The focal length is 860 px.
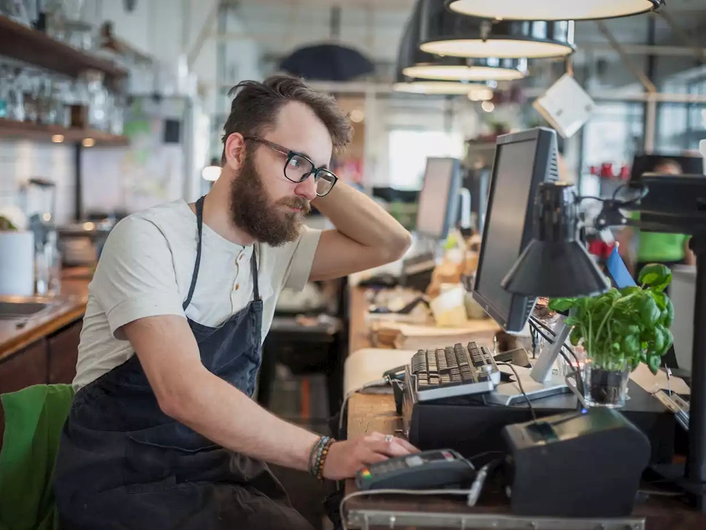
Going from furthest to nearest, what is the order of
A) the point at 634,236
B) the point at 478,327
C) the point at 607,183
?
the point at 607,183 > the point at 634,236 > the point at 478,327

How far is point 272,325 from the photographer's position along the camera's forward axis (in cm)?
467

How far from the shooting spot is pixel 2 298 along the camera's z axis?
348 cm

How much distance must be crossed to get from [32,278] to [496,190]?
2415 mm

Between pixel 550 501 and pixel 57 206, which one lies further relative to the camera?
pixel 57 206

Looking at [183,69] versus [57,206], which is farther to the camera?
[183,69]

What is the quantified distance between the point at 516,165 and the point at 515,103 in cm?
752

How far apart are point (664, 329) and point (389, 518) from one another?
60 cm

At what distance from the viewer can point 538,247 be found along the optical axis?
1.32 metres

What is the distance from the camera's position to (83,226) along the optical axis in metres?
4.86

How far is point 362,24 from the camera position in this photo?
12891mm

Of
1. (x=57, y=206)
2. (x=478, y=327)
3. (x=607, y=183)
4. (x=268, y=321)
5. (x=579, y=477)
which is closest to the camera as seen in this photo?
(x=579, y=477)

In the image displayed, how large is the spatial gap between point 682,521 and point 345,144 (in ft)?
3.88

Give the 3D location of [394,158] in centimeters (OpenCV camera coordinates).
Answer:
(67, -171, 1382)

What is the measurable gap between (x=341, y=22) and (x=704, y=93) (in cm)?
512

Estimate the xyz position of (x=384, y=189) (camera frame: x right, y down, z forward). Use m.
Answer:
(0.29, -0.69, 7.82)

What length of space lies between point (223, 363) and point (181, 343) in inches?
11.5

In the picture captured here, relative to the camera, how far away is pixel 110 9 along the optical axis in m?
6.12

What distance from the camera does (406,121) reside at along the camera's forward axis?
14.3 m

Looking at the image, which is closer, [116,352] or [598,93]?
[116,352]

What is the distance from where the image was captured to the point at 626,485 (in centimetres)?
131

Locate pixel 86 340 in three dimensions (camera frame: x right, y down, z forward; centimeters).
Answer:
(-60, 17, 193)

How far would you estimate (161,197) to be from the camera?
6.15 meters
